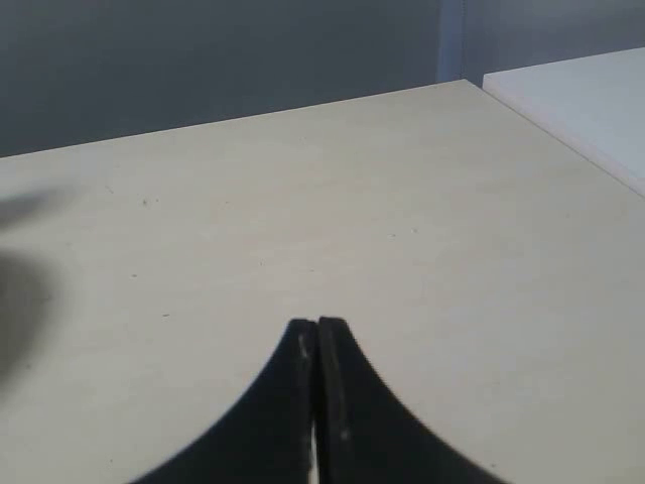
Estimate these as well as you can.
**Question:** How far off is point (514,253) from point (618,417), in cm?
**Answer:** about 14.3 cm

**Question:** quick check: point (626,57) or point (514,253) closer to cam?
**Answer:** point (514,253)

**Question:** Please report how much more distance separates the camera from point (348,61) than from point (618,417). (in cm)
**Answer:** about 56.6 cm

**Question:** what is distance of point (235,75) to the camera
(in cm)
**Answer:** about 79.9 cm

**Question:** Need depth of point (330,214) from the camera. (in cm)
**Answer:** about 45.8 cm

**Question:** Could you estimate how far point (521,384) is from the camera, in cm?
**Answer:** about 29.8 cm

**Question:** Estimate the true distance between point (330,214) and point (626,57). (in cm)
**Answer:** about 52.8 cm

